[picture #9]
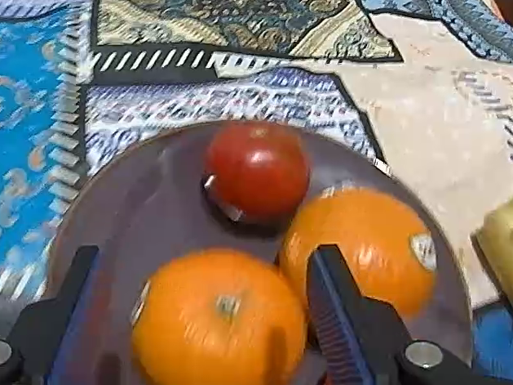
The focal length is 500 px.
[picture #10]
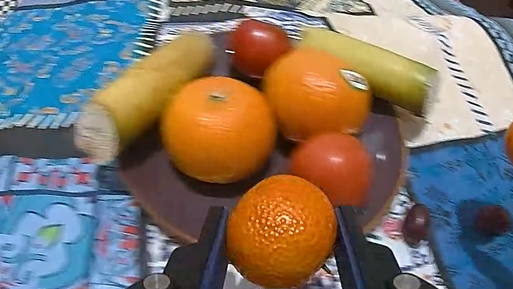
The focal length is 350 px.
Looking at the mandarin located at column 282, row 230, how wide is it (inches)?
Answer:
1.4 in
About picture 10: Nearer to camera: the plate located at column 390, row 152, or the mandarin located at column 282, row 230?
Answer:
The mandarin
